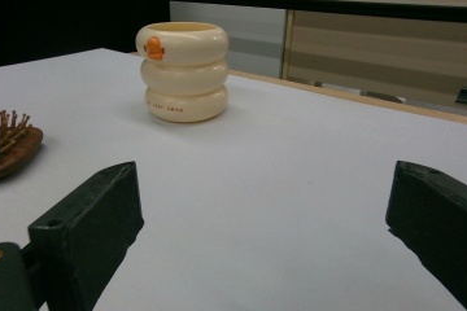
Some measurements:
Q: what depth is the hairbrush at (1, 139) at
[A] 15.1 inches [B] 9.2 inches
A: B
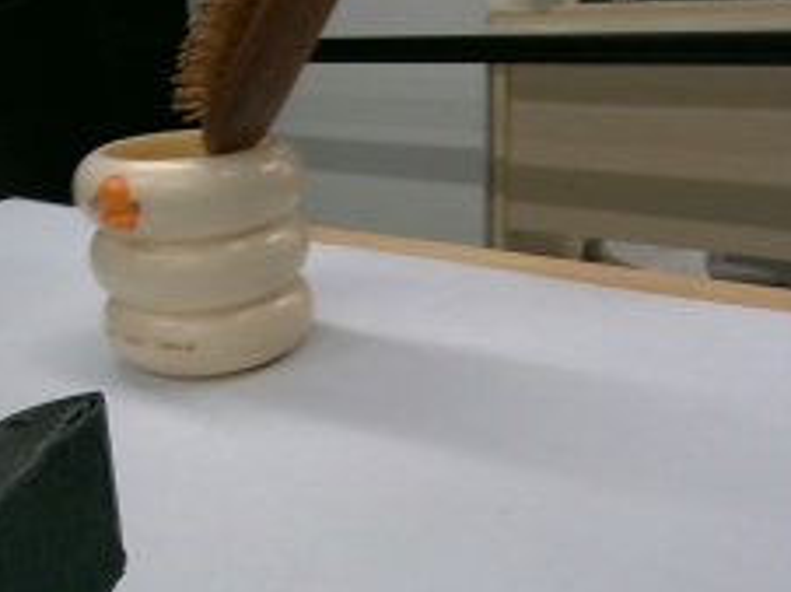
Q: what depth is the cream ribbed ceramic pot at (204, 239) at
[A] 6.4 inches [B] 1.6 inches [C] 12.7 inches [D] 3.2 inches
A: C
